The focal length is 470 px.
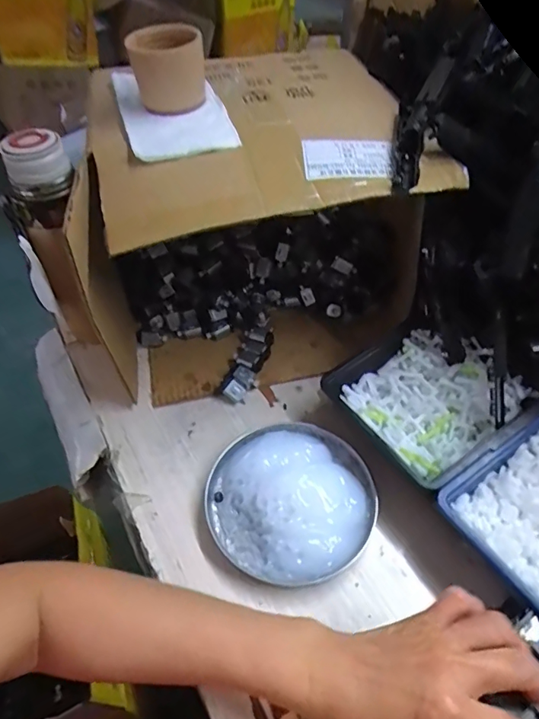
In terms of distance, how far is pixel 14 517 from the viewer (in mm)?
713

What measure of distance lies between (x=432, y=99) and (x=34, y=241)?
37.5cm

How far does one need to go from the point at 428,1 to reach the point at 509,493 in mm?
604

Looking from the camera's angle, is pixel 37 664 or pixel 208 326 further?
pixel 208 326

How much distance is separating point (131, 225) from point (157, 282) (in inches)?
6.90

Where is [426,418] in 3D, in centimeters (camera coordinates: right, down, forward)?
(14.7, 5.5, 44.3)

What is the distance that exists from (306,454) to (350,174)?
0.791 ft

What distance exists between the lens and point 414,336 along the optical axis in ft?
1.58

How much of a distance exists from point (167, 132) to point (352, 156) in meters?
0.16

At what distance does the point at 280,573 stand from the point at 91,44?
1903 millimetres

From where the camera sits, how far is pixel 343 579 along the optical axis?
38.3 centimetres

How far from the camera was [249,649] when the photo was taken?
0.939ft

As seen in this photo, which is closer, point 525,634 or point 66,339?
point 525,634

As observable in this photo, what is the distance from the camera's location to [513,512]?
0.36 metres

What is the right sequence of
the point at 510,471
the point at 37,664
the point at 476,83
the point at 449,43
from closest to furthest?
the point at 37,664
the point at 510,471
the point at 476,83
the point at 449,43

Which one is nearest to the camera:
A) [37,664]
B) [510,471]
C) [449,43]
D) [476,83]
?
[37,664]

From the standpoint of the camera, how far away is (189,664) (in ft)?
0.94

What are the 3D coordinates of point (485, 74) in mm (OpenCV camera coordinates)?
(199, -263, 437)

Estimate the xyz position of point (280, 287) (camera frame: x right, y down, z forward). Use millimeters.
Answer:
(13, -88, 578)

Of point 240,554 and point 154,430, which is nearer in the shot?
point 240,554

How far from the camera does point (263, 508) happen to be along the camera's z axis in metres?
0.41

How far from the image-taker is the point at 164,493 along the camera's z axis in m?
0.44

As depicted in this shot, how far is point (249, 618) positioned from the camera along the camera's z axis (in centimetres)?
30.2
